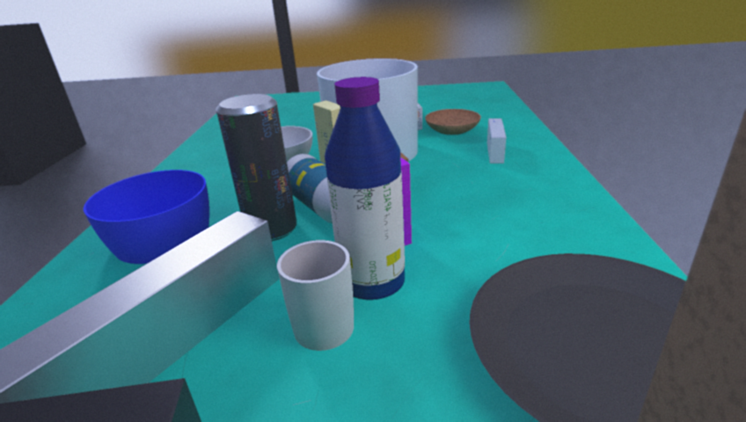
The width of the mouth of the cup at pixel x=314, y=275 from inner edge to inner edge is 4.4 cm.
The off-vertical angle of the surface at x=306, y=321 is 2 deg.
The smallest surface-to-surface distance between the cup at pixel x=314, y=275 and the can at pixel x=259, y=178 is 11.0 cm.
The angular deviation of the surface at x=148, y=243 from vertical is 11 deg.
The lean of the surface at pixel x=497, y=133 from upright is 88 deg.
